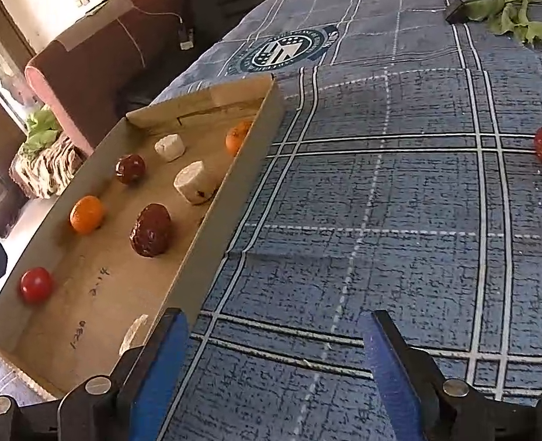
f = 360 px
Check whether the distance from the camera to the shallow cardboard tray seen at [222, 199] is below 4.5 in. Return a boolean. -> False
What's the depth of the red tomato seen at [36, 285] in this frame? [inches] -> Its depth is about 10.5 in.
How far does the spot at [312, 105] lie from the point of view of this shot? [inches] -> Somewhere near 12.6 in.
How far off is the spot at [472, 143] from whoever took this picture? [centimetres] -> The spot at [472, 143] sits about 21.6 cm away.
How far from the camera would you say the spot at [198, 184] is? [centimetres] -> About 26.4 cm.
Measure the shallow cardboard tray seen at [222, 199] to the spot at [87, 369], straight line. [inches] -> approx 5.9 in
